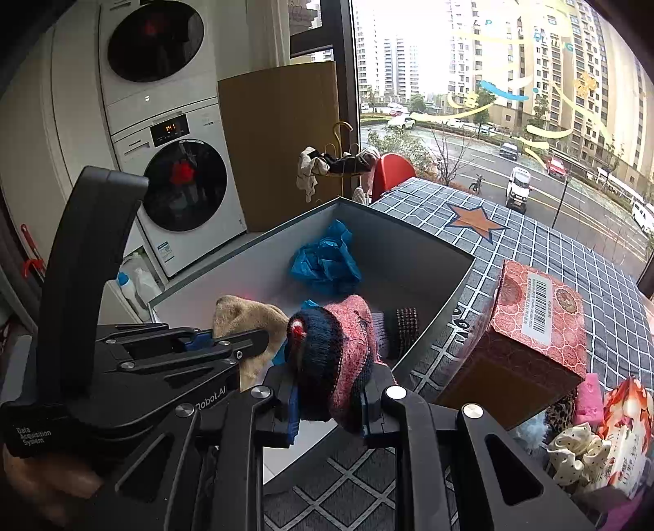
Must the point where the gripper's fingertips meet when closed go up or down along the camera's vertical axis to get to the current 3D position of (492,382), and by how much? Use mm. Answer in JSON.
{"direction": "down", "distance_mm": 29}

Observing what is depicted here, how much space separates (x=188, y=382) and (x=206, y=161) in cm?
131.8

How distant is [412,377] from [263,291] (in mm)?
206

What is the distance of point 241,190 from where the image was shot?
4.314 ft

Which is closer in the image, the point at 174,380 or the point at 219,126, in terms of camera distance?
the point at 174,380

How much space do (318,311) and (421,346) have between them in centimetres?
13.8

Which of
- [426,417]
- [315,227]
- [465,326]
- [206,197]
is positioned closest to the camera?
[426,417]

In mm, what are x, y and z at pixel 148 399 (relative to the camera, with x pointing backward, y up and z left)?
(-64, -42, 63)

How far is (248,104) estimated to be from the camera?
98.2 cm

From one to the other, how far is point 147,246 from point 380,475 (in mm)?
1359

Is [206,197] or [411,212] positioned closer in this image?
[411,212]

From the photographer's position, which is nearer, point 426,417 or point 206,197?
point 426,417

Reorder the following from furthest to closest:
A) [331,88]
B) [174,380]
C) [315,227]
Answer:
1. [331,88]
2. [315,227]
3. [174,380]

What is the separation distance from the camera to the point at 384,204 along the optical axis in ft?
1.692

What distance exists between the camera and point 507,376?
11.4 cm

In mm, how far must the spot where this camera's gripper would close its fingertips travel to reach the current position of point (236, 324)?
69

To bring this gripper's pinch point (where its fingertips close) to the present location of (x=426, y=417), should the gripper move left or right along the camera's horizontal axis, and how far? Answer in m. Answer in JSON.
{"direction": "right", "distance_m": 0.028}

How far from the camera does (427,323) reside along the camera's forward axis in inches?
11.29

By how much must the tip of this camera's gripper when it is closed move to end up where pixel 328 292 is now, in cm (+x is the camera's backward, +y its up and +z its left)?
(-18.7, 2.1, 0.2)

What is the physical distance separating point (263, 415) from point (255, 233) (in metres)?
1.521

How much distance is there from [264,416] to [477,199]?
66.1 cm

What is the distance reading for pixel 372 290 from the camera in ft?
1.090

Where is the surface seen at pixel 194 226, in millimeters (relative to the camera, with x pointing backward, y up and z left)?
(-1206, 288, 727)

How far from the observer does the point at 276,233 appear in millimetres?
286

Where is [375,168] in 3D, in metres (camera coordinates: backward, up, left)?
(-0.873, 0.418, -0.174)

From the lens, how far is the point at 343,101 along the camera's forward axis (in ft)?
3.386

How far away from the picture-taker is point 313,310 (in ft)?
0.324
